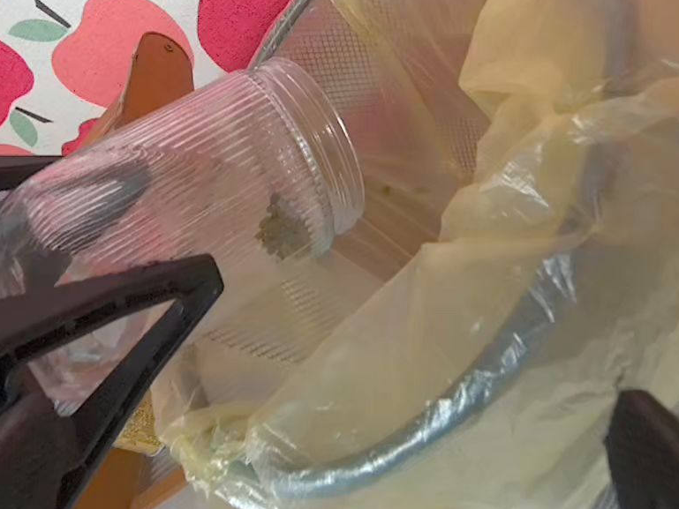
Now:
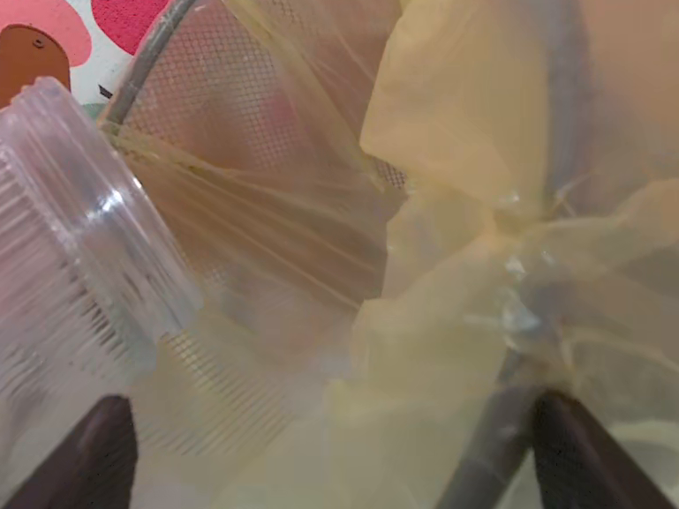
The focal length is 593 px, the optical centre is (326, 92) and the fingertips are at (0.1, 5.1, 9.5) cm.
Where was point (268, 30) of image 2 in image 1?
[368, 28]
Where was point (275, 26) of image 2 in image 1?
[374, 26]
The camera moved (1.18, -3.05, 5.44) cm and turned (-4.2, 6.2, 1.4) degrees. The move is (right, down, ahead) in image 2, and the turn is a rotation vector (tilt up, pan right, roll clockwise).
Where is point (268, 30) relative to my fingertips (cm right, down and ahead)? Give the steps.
Same point in image 1: (368, 28)
Lens distortion: small
With the camera's turn undone = (368, 28) rotated by (4.2, -6.2, -1.4) degrees = (302, -17)
Parallax in y = -17 - 30 = -47 px
Pixels from centre = -17 - 92 = -109 px
Depth = (focal length · move down - pixels from centre · move ahead) / parallax = (593 · (-3.05) - (-109) · 5.44) / (-47) = (-1808.65 - (-592.96)) / (-47) = -1215.69 / (-47) = 25.9 cm
Right of the camera ≈ -2.5 cm
Down from the camera ≈ -2.5 cm
From the fingertips = (right, down, depth) - fingertips = (-2.5, -2.5, 25.9) - (0.1, 5.1, 9.5) = (-2.6, -7.6, 16.4) cm
Between the fingers? no
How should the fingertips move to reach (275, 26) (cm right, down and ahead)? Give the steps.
Same point in image 1: (374, 26)
Lens distortion: small
With the camera's turn undone = (374, 26) rotated by (4.2, -6.2, -1.4) degrees = (308, -19)
Parallax in y = -19 - 26 = -45 px
Pixels from centre = -19 - 92 = -111 px
Depth = (focal length · move down - pixels from centre · move ahead) / parallax = (593 · (-3.05) - (-111) · 5.44) / (-45) = (-1808.65 - (-603.84)) / (-45) = -1204.81 / (-45) = 26.8 cm
Right of the camera ≈ -2.3 cm
Down from the camera ≈ -2.8 cm
From the fingertips = (right, down, depth) - fingertips = (-2.3, -2.8, 26.8) - (0.1, 5.1, 9.5) = (-2.4, -7.9, 17.3) cm
Between the fingers? no
